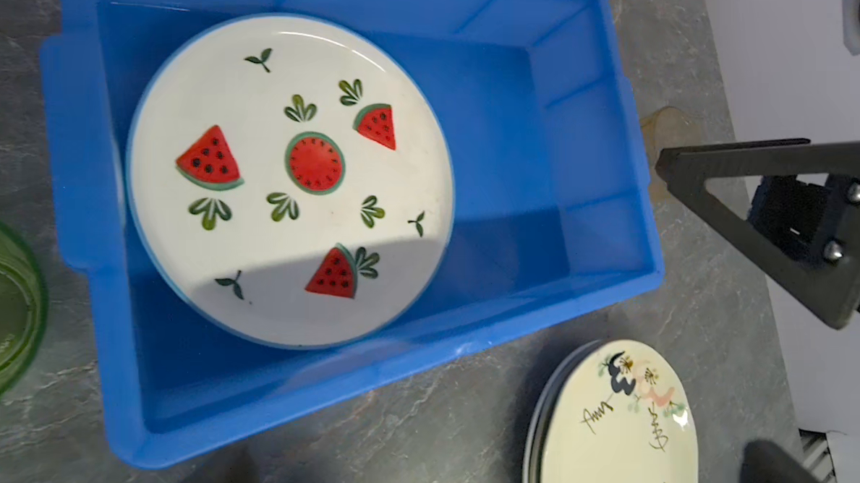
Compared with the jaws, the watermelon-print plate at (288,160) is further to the left in the image.
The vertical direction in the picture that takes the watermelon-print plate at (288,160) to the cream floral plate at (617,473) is down.
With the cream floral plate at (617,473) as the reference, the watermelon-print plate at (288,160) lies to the left in the picture.
